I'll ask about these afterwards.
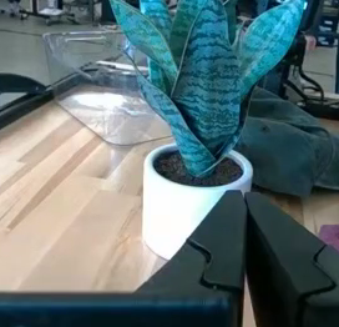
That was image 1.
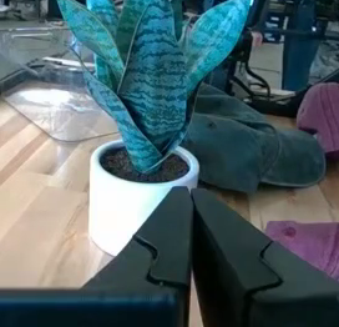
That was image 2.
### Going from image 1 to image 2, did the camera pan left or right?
right

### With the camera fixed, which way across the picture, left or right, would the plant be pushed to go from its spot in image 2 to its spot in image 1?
right

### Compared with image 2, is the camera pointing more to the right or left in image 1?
left

